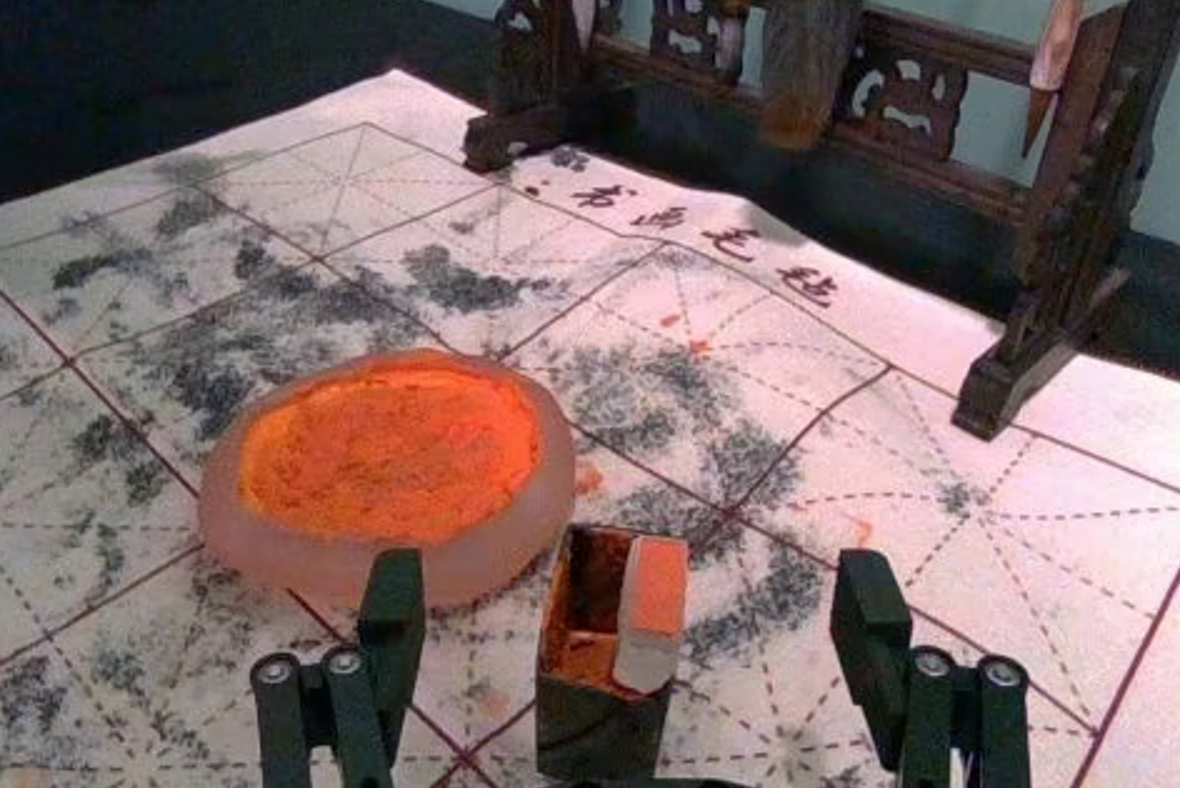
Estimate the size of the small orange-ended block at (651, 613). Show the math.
Actual span: about 2.8 cm
Edges: (644, 692), (659, 537)
Span in the image = sqrt((659 - 644)^2 + (692 - 537)^2) = 156 px
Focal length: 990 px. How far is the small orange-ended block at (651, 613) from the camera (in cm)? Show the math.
Depth = focal length * actual span / span in the image = 990 * 2.8 / 156 = 17.8 cm
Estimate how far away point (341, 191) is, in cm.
44.1
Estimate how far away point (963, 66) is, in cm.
31.9
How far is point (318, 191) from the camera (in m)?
0.440
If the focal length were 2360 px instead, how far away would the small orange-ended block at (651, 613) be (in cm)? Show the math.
Depth = focal length * actual span / span in the image = 2360 * 2.8 / 156 = 42.4 cm
